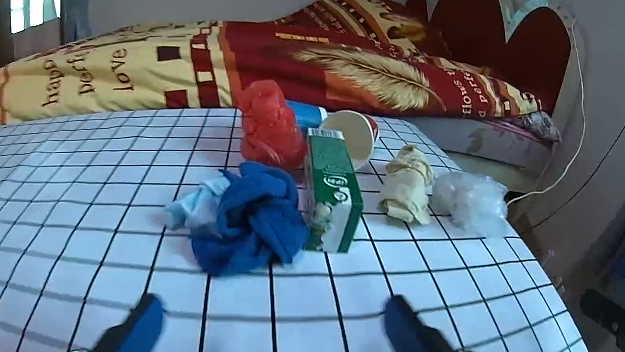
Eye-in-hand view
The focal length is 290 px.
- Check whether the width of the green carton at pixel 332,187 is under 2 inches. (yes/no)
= yes
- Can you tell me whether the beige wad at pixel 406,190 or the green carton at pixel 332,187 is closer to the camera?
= green carton
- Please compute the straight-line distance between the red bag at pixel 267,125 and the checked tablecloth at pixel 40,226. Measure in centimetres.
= 25.5
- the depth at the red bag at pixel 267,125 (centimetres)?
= 27.9
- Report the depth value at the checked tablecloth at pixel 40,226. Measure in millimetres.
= 228
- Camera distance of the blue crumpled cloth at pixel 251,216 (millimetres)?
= 201
